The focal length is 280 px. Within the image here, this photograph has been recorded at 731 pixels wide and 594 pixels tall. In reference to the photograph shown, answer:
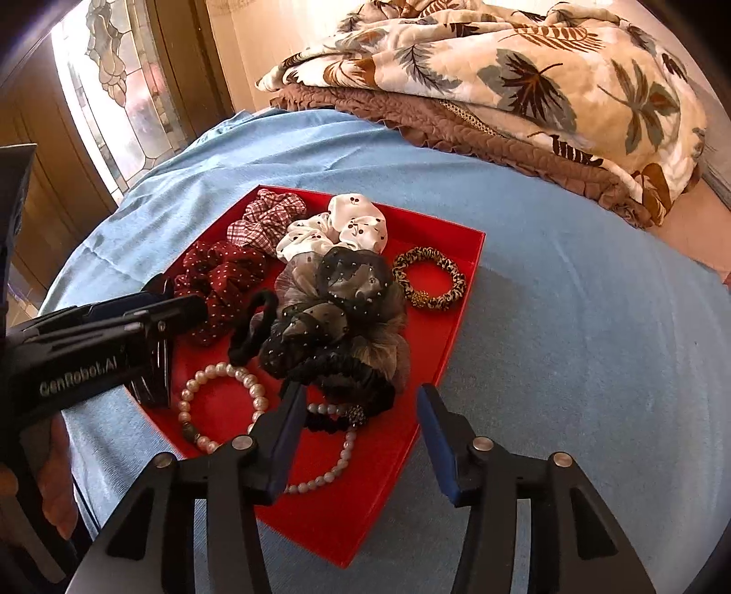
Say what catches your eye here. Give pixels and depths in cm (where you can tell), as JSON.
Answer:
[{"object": "grey-black tulle scrunchie", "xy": [338, 297], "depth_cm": 15.7}, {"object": "plain black hair tie", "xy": [249, 329]}, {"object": "red tray", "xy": [436, 331], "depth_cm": 19.0}, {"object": "black ruffled scrunchie", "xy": [352, 379], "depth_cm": 13.7}, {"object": "leopard-print band", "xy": [429, 279]}, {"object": "stained-glass window", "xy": [109, 92]}]

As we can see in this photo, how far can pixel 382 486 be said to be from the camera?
135mm

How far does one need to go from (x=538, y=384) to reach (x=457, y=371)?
0.062 metres

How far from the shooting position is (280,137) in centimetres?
43.0

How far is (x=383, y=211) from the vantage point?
22.6cm

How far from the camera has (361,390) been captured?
138mm

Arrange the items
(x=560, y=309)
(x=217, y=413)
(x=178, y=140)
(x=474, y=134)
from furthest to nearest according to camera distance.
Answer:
(x=178, y=140), (x=474, y=134), (x=560, y=309), (x=217, y=413)

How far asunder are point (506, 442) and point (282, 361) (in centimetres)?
14.3

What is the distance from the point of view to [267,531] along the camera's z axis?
0.399ft

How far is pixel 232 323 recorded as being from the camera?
0.199 meters

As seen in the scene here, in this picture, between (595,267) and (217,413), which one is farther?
(595,267)

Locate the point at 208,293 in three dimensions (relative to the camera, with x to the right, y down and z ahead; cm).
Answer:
(-12.0, -1.8, 19.8)

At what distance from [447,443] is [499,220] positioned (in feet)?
0.846

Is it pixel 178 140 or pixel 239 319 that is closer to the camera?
pixel 239 319

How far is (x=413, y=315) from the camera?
0.198 metres

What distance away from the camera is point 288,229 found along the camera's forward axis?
23.1 centimetres

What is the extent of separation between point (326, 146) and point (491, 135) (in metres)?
0.252

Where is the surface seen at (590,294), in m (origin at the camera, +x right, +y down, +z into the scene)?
(0.214, -0.019, 0.196)
